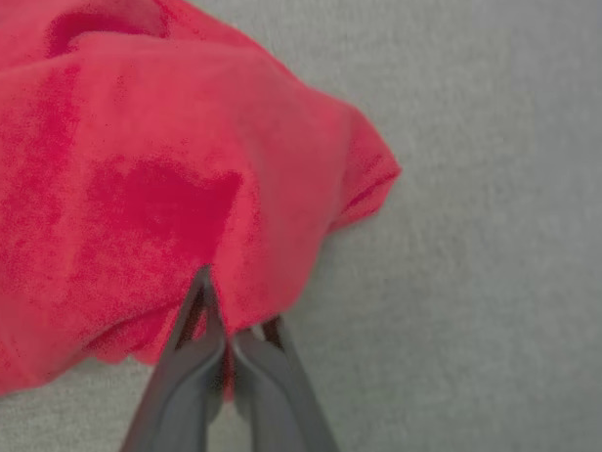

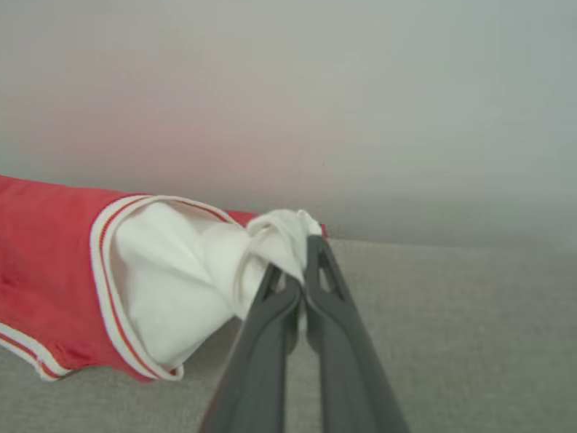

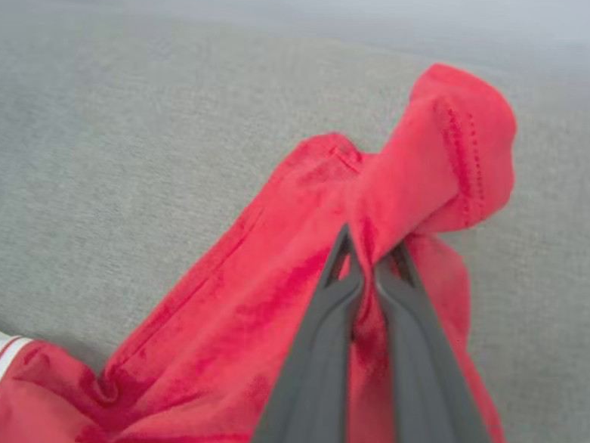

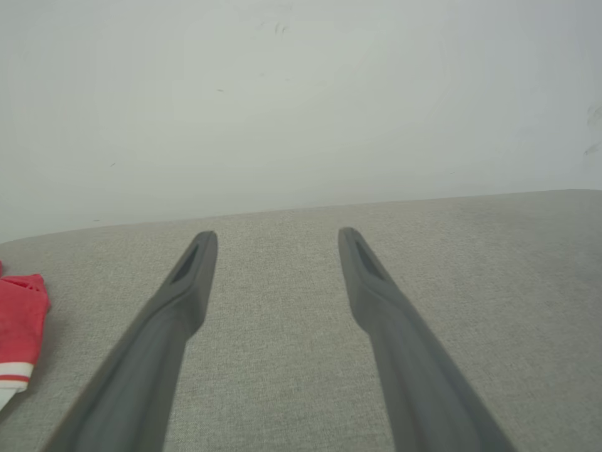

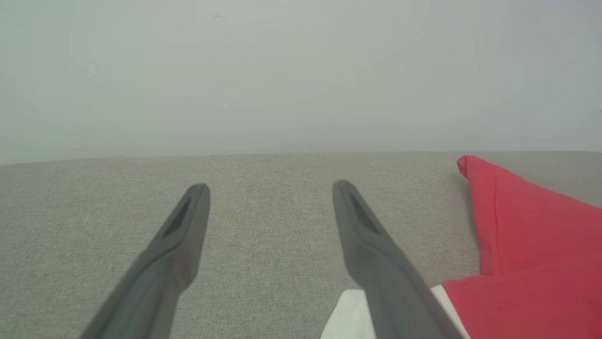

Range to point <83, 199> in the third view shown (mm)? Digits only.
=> 281
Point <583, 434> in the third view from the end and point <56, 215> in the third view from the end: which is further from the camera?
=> point <56, 215> in the third view from the end
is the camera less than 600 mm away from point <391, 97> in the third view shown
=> yes
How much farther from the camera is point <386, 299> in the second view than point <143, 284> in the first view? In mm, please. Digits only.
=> 86
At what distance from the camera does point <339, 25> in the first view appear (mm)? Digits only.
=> 222
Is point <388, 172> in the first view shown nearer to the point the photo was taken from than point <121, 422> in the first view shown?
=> no
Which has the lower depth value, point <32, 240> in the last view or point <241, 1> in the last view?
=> point <32, 240> in the last view
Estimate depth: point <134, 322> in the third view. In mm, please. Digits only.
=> 244
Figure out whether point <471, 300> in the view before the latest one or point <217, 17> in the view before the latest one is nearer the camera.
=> point <471, 300> in the view before the latest one
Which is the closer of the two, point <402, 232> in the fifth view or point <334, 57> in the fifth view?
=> point <402, 232> in the fifth view
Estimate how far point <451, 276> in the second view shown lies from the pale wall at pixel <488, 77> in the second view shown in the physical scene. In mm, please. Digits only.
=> 179
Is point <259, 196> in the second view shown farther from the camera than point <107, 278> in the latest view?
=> yes
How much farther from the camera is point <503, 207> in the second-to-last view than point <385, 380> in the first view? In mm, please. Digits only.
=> 289
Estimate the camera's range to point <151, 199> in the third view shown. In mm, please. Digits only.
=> 271
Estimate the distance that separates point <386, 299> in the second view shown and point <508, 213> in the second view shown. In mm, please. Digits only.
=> 280
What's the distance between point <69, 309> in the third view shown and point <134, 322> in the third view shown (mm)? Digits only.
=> 45
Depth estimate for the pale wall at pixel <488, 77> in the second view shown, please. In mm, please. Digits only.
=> 296
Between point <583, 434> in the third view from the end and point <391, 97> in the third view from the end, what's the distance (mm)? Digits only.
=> 250
